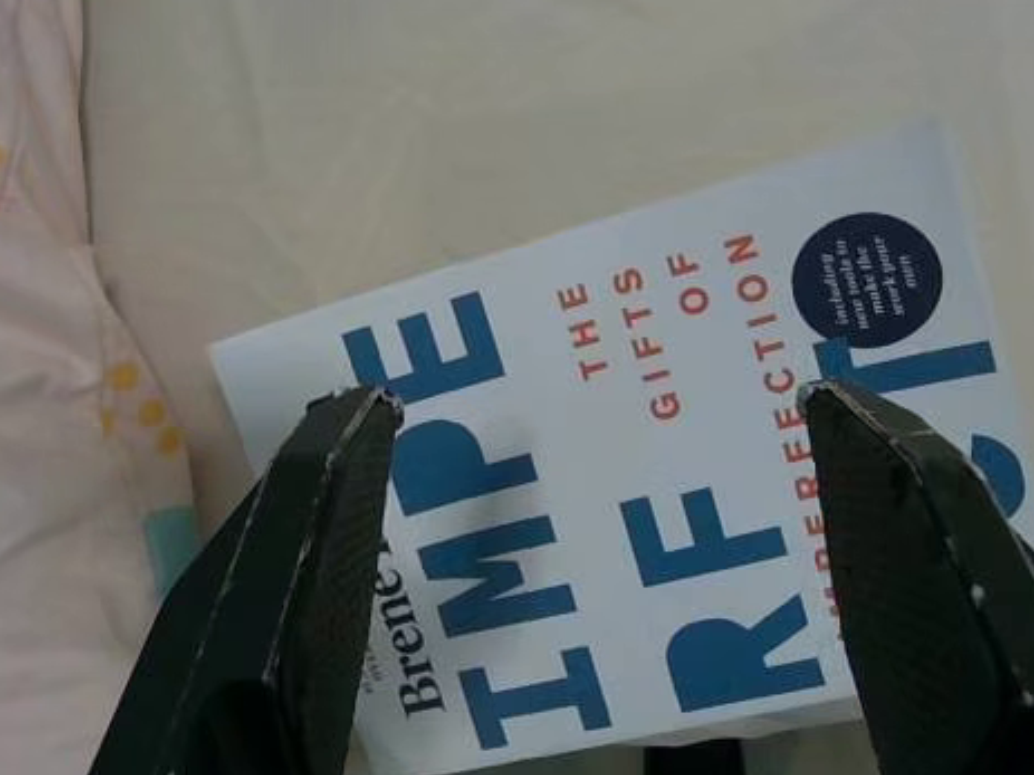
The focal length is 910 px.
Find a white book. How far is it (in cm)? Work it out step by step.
Location: (664, 454)
Edge pixels: (572, 230), (725, 732)
Apparent size = √((725 − 572)² + (732 − 230)²) = 525 px
Physical size ≈ 14.7 cm
Depth = focal length × physical size ÷ apparent size = 910 × 14.7 ÷ 525 = 25.5 cm
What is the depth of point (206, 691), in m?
0.066
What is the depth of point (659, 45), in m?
0.315
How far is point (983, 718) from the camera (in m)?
0.069
